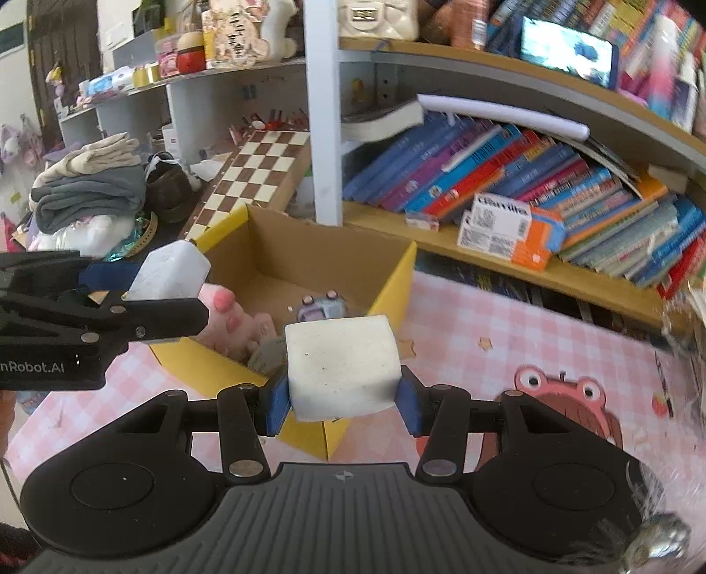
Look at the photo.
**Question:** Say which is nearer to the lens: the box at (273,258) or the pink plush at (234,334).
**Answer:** the pink plush

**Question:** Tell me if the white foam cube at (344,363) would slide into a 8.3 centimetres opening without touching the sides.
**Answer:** yep

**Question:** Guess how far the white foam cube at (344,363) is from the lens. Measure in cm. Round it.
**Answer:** roughly 13 centimetres

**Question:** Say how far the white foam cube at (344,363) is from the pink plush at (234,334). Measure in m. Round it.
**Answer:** roughly 0.22 metres

